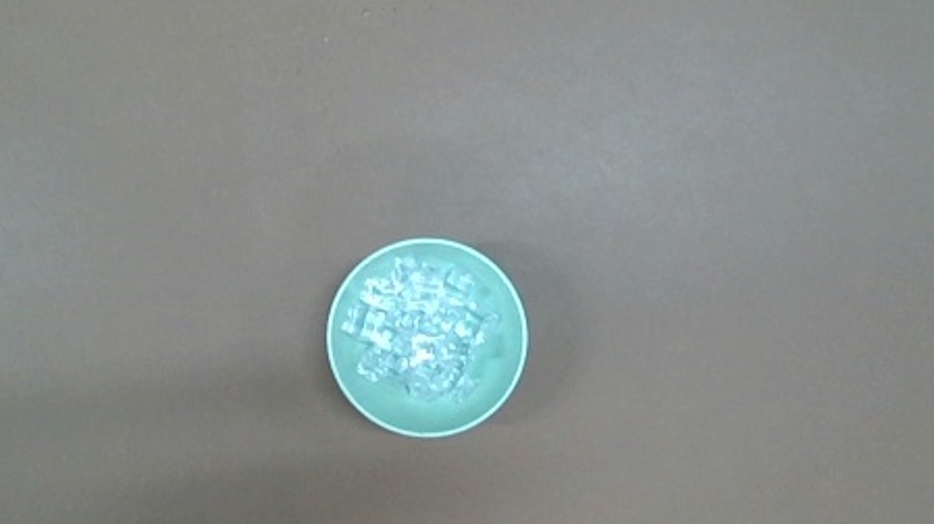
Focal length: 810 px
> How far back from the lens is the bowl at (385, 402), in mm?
About 566 millimeters.
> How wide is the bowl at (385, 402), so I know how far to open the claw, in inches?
About 5.3 inches.
